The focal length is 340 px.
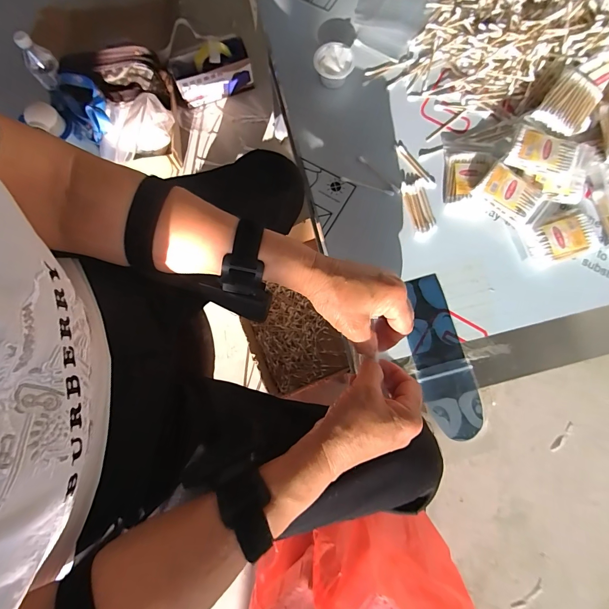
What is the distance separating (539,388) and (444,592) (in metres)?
0.52

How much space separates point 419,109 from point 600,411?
0.85m

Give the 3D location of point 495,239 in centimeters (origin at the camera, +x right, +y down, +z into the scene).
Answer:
(24.4, -8.3, 43.3)

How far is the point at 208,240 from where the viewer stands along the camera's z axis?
280 mm

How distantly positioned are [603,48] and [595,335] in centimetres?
36.3

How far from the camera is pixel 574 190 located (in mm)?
423

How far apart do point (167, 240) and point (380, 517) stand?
0.60 meters

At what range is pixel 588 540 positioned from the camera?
772 mm

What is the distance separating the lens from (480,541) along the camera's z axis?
78.4 centimetres

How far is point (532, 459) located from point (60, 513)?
0.96 meters

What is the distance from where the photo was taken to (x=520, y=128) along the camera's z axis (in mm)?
421

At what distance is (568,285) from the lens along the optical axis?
1.388 feet

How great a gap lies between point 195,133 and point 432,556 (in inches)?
45.28

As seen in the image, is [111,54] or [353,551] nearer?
[353,551]

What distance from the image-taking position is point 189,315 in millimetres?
436

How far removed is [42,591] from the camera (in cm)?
22.2

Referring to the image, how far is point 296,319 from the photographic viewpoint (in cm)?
85.0

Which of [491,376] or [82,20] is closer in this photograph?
[491,376]

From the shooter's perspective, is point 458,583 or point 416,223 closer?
point 416,223

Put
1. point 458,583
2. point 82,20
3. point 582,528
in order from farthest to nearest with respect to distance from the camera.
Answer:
point 82,20 → point 582,528 → point 458,583

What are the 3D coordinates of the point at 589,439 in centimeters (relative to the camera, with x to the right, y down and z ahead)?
(68.6, 32.5, 81.8)

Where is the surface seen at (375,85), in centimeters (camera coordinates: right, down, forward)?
(9.9, -30.6, 47.4)

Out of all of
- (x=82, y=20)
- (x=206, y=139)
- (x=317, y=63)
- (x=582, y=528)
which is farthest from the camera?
(x=82, y=20)
